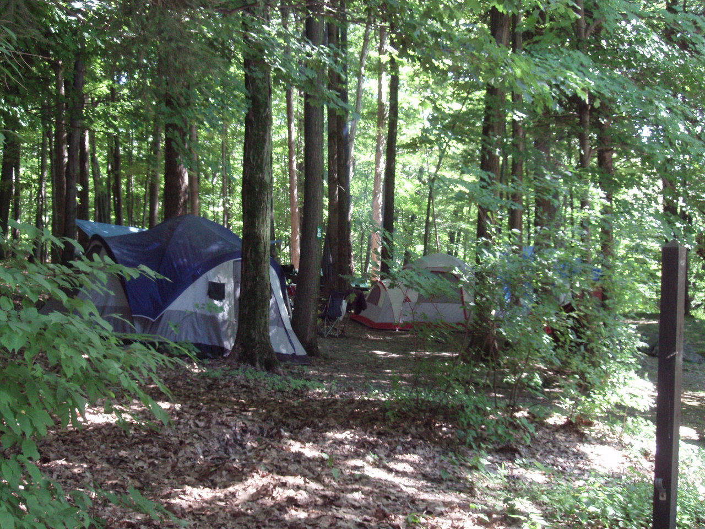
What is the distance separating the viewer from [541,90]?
209 inches

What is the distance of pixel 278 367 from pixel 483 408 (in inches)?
110

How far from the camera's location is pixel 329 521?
138 inches

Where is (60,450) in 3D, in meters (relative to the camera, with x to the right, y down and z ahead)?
(-2.07, 1.32, 3.96)

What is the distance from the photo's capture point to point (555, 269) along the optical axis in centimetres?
519

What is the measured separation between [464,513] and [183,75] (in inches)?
195

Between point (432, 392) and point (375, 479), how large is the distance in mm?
1694

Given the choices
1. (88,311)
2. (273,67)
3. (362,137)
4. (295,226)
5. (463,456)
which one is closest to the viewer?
(88,311)

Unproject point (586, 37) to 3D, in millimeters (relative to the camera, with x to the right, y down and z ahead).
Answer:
(3421, -3316, 8180)

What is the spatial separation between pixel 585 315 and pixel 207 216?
22.6 meters

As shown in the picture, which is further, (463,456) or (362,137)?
(362,137)

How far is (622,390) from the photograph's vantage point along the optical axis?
5.66 meters

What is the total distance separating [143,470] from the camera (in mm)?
3926

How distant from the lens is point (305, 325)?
29.1 feet

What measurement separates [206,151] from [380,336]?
5.58 metres

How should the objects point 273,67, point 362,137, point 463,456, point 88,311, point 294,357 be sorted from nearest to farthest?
point 88,311 → point 463,456 → point 273,67 → point 294,357 → point 362,137

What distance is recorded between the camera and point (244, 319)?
23.1ft

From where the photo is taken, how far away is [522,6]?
5617 mm

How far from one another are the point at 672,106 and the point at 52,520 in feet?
26.4

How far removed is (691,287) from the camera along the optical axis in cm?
2069

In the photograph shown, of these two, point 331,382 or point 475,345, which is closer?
point 475,345

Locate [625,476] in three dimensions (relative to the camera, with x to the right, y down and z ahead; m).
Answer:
(2.35, 1.82, 4.82)

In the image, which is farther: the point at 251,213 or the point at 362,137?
the point at 362,137
